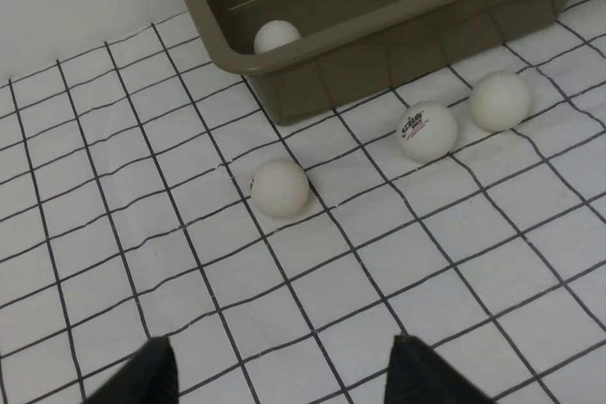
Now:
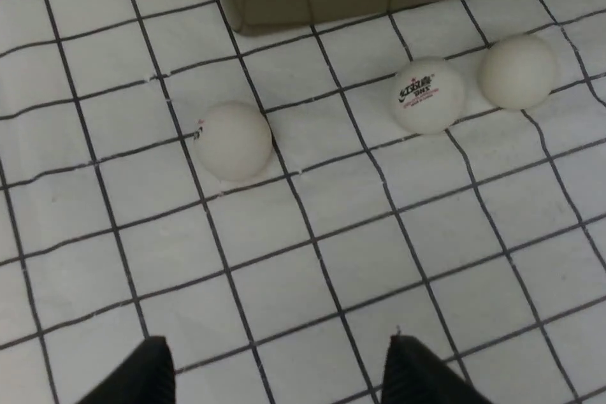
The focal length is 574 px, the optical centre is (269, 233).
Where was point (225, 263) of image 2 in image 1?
[285, 277]
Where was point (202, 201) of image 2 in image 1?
[262, 237]
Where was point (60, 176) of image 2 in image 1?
[159, 238]
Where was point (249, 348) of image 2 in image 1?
[311, 335]
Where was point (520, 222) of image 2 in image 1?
[529, 210]
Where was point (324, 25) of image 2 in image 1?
[342, 107]
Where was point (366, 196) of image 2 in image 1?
[391, 212]
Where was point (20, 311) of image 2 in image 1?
[136, 331]
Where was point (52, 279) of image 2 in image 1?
[158, 306]
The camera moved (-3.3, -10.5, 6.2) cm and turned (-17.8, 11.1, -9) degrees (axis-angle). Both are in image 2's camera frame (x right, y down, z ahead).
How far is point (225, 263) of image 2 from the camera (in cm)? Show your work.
Match in image 1: (285, 277)
Lens distortion: small
Corrected for the turn = (285, 277) rotated by (17.8, -11.1, 9) degrees = (179, 89)
Parallax in y = 89 − 263 = -174 px
Pixels from centre = 89 − 233 = -144 px
Depth = (focal length × move down − pixels from centre × move ahead) / parallax = (574 × (-10.5) − (-144) × 6.2) / (-174) = (-6027 − (-892.8)) / (-174) = -5134.2 / (-174) = 29.5 cm
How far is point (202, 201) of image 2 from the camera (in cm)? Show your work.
Match in image 1: (262, 237)
Lens distortion: small
Corrected for the turn = (262, 237) rotated by (17.8, -11.1, 9) degrees = (160, 41)
Parallax in y = 41 − 201 = -160 px
Pixels from centre = 41 − 233 = -192 px
Depth = (focal length × move down − pixels from centre × move ahead) / parallax = (574 × (-10.5) − (-192) × 6.2) / (-160) = (-6027 − (-1190.4)) / (-160) = -4836.6 / (-160) = 30.2 cm
